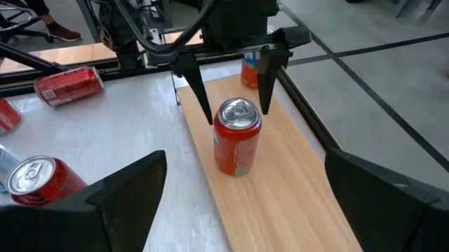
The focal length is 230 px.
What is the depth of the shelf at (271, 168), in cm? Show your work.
Physical span ≈ 19.6 cm
Edges: (210, 191), (315, 152)
Apparent span = √((315 − 210)² + (191 − 152)²) = 112 px
Depth = focal length × physical span ÷ apparent span = 230 × 19.6 ÷ 112 = 40.2 cm
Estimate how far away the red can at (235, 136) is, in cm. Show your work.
Physical span ≈ 5.8 cm
Edges: (214, 136), (258, 136)
Apparent span = 258 − 214 = 44 px
Depth = focal length × physical span ÷ apparent span = 230 × 5.8 ÷ 44 = 30.3 cm
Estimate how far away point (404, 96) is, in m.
1.753
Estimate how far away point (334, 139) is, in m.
0.455
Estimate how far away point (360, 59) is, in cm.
204.8
